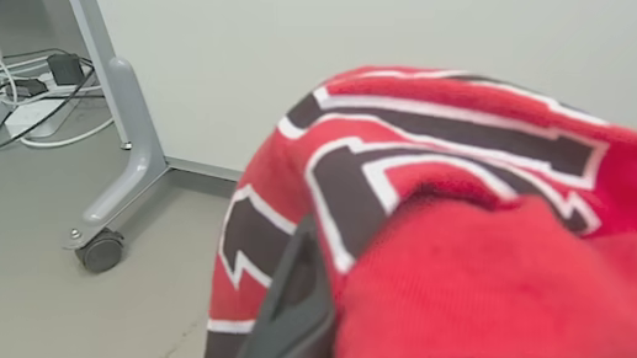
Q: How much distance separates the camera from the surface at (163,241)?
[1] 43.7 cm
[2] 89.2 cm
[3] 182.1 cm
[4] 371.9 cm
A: [2] 89.2 cm
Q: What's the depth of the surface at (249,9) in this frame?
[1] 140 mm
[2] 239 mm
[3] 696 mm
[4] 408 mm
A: [3] 696 mm
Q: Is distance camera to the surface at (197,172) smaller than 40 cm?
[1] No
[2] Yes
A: [1] No
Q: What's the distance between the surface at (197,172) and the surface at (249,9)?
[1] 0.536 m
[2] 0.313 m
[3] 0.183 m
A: [2] 0.313 m
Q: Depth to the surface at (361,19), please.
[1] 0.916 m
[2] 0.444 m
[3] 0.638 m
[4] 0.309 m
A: [3] 0.638 m
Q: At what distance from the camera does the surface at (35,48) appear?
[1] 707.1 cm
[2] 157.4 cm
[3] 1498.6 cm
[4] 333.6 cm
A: [2] 157.4 cm
